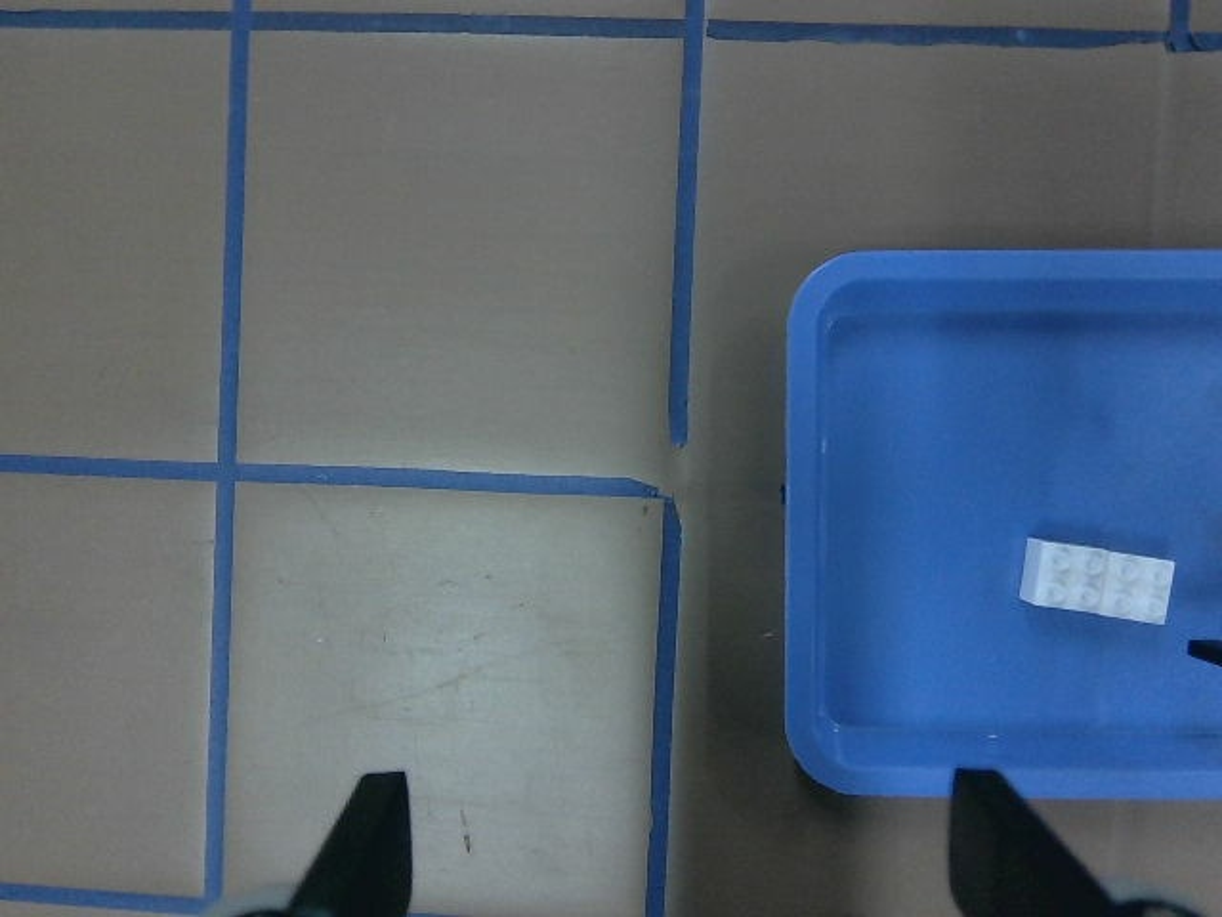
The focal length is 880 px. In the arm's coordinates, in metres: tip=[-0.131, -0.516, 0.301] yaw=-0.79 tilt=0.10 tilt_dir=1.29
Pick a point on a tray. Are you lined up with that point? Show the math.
Tray: pixel (986, 400)
Where the gripper would land: (667, 556)
Error right in the picture ≈ 0.166 m
Error up in the picture ≈ 0.082 m
Picture right, in the arm's axes = (cos(yaw), sin(yaw)) = (cos(-0.79), sin(-0.79)) = (0.704, -0.710)
Picture up, in the arm's axes = (-sin(yaw), cos(yaw)) = (0.710, 0.704)
Move = error right * picture right + error up * picture up = 0.166 * (0.704, -0.710) + 0.082 * (0.710, 0.704) = (0.175, -0.060) m
Goal = tip + move = (-0.131, -0.516) + (0.175, -0.060) = (0.044, -0.576) m
Distance to move = sqrt(0.175^2 + (-0.060)^2) = 0.185 m
Lined up (within 0.02 m)? 0.185 >= 0.02, so no
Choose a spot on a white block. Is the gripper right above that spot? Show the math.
White block: pixel (1075, 577)
Where the gripper would land: (667, 556)
Error right in the picture ≈ 0.202 m
Error up in the picture ≈ -0.008 m
Picture right, in the arm's axes = (cos(yaw), sin(yaw)) = (cos(-0.79), sin(-0.79)) = (0.704, -0.710)
Picture up, in the arm's axes = (-sin(yaw), cos(yaw)) = (0.710, 0.704)
Move = error right * picture right + error up * picture up = 0.202 * (0.704, -0.710) + (-0.008) * (0.710, 0.704) = (0.137, -0.149) m
Goal = tip + move = (-0.131, -0.516) + (0.137, -0.149) = (0.006, -0.665) m
Distance to move = sqrt(0.137^2 + (-0.149)^2) = 0.202 m
Lined up (within 0.02 m)? 0.202 >= 0.02, so no
